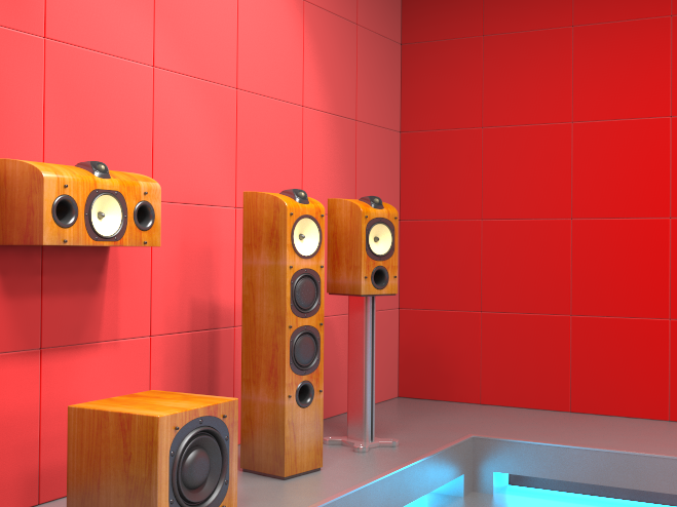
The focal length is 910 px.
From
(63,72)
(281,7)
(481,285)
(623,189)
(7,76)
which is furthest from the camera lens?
(481,285)

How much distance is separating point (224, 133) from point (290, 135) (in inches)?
18.8

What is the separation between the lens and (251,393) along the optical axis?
3.40m

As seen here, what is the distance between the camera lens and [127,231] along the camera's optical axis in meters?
3.00

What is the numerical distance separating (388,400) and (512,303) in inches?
34.5

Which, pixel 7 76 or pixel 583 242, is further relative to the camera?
pixel 583 242

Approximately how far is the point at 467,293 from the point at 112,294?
7.32 feet

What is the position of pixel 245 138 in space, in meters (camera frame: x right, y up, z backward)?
(-0.39, 0.49, -3.91)

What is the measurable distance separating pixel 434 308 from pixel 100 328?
7.40 ft

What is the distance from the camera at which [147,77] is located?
3404 millimetres

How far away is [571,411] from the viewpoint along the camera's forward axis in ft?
15.2

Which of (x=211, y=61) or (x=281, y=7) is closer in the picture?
(x=211, y=61)

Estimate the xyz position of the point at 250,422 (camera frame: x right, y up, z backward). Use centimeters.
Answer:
(-32, -62, -340)

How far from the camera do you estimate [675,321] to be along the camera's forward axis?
435 centimetres

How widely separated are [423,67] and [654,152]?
1385 millimetres

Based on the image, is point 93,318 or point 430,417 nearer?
point 93,318

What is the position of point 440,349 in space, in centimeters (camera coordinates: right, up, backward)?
(56, -53, -501)

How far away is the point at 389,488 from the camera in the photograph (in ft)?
11.1

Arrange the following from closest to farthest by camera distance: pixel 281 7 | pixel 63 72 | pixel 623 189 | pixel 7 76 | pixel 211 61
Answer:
pixel 7 76, pixel 63 72, pixel 211 61, pixel 281 7, pixel 623 189

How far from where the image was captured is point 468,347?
16.2ft

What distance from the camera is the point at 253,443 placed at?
339 centimetres

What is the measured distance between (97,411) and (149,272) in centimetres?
83

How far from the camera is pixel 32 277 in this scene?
117 inches
